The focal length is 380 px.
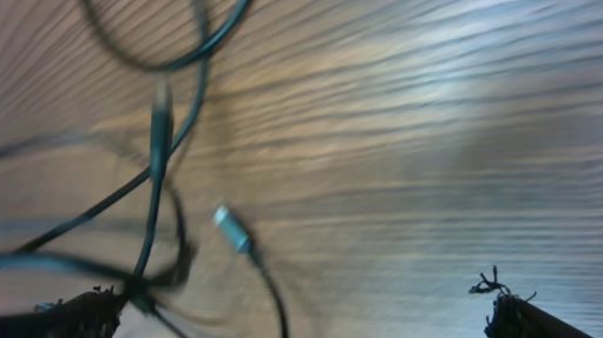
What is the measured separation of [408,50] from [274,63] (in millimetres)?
69

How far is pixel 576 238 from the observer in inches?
6.08

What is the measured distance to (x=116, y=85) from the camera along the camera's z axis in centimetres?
25.9

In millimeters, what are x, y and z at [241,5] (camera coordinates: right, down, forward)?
(-32, -87, 203)

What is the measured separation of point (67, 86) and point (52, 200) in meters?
0.10

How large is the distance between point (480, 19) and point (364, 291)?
0.14m

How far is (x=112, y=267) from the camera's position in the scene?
0.993 feet

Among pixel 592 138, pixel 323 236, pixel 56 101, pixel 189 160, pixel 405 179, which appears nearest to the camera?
pixel 592 138

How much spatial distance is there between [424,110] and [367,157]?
0.04 meters

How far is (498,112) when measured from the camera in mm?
158

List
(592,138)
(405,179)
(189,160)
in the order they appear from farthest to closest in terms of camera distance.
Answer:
(189,160) → (405,179) → (592,138)

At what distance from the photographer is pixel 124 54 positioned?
0.818 feet

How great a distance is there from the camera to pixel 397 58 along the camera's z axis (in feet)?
0.57

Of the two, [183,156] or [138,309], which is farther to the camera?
[138,309]

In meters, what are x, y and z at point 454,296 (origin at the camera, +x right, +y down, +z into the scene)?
(0.074, 0.062, 0.183)

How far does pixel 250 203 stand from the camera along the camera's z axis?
22.7cm

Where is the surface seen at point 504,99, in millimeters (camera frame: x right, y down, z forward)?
(84, -29, 156)

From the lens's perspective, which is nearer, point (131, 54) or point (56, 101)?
point (131, 54)

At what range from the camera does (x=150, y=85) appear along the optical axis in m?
0.24

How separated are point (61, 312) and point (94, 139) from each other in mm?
233

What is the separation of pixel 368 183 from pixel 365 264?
0.146ft

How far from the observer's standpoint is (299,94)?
0.20 metres

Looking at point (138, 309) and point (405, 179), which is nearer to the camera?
point (405, 179)
